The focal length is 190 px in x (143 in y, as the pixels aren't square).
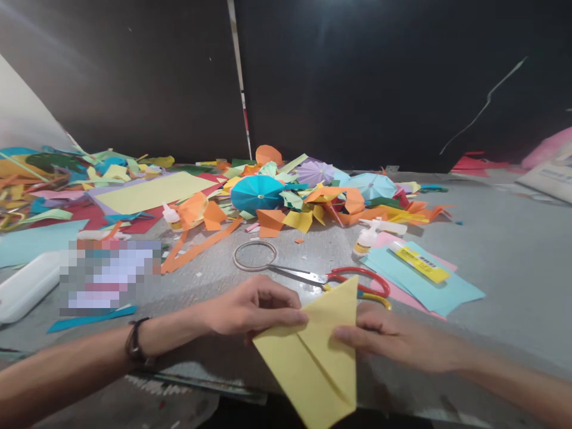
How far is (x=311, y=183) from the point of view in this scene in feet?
1.876

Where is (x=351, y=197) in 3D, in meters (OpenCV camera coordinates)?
(0.152, -0.053, 0.461)

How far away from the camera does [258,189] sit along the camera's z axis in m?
0.464

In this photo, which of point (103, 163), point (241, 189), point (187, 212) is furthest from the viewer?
point (103, 163)

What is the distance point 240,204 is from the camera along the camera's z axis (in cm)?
46.7

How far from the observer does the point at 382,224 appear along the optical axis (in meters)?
0.461

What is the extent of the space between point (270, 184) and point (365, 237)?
26.8 centimetres

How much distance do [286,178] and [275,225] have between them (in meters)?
0.231

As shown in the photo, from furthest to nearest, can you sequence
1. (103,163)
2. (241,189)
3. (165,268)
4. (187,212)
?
1. (103,163)
2. (241,189)
3. (187,212)
4. (165,268)

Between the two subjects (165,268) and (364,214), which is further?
(364,214)

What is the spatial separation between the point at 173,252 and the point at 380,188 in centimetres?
55.9

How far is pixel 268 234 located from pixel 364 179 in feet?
1.164

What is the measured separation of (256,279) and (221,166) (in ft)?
2.265

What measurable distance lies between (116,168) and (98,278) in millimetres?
580

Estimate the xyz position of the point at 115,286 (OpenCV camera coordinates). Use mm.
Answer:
(-300, 167, 328)

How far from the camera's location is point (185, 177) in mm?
689

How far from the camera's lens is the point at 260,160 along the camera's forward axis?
0.696 metres

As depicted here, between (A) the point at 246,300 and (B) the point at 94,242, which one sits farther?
(B) the point at 94,242

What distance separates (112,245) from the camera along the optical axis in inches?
17.26

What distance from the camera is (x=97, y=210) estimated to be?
1.698 ft

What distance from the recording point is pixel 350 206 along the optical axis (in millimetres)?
451

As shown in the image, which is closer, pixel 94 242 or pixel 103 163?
pixel 94 242

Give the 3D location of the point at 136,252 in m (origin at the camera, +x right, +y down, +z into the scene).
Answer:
(-0.281, 0.095, 0.350)
